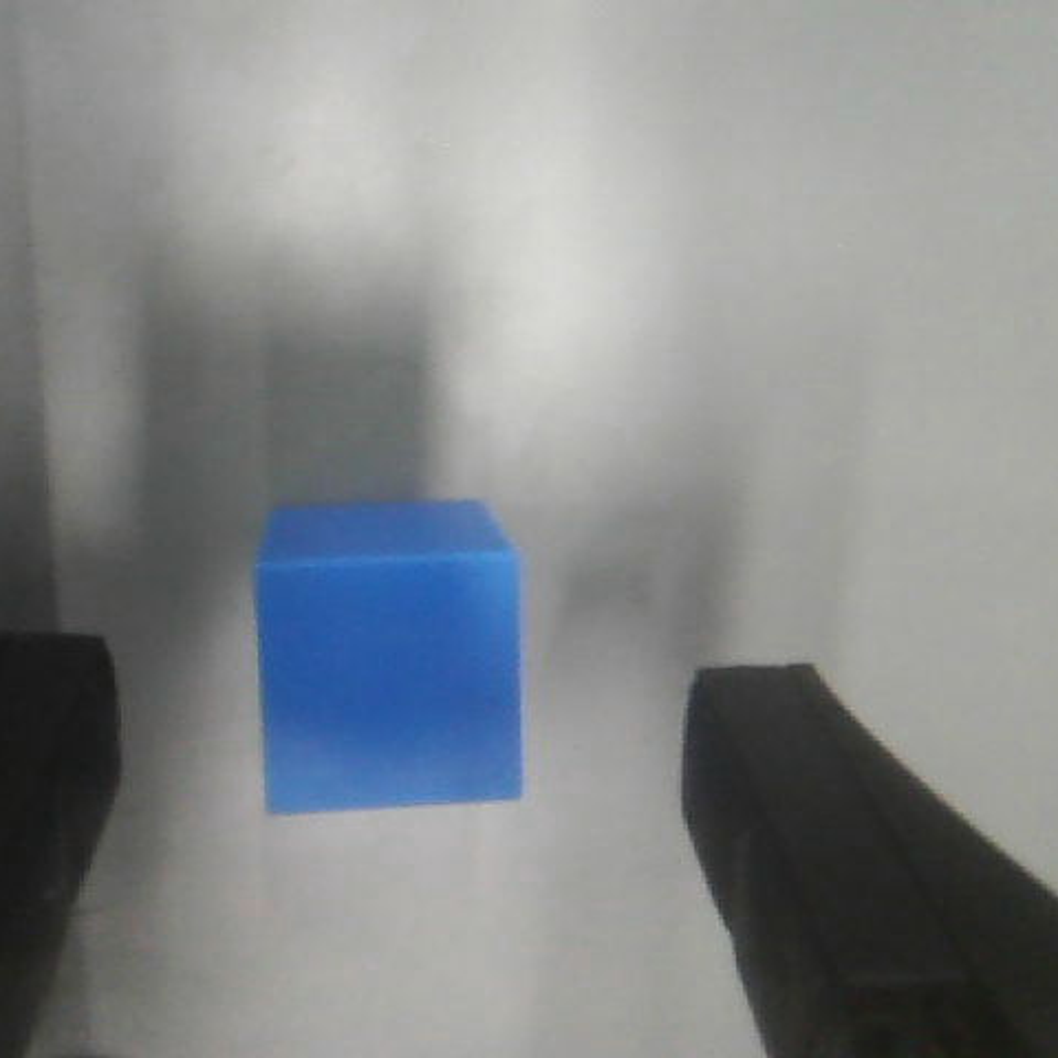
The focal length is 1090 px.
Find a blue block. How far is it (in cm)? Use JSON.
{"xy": [386, 600], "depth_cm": 14.0}
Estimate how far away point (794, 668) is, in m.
0.113
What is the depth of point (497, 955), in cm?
18.8
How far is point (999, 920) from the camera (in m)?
0.077
